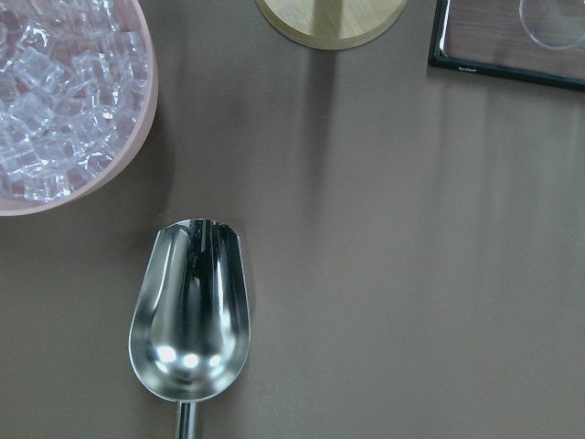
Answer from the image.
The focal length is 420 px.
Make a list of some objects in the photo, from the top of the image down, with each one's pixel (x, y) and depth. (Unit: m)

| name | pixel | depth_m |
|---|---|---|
| pink bowl | [129, 14] | 0.305 |
| clear ice cube | [9, 17] | 0.330 |
| round wooden base | [316, 24] | 0.375 |
| clear ice cube | [4, 30] | 0.330 |
| clear ice cube | [35, 36] | 0.333 |
| black tray | [483, 37] | 0.381 |
| clear ice cube | [119, 43] | 0.329 |
| clear ice cube | [8, 54] | 0.329 |
| clear ice cube | [89, 65] | 0.333 |
| clear ice cube | [33, 68] | 0.330 |
| clear ice cube | [8, 91] | 0.326 |
| clear ice cube | [35, 114] | 0.324 |
| clear ice cube | [57, 148] | 0.318 |
| clear ice cube | [19, 159] | 0.314 |
| clear ice cube | [95, 163] | 0.315 |
| clear ice cube | [78, 176] | 0.311 |
| clear ice cube | [48, 185] | 0.307 |
| metal ice scoop | [189, 337] | 0.352 |

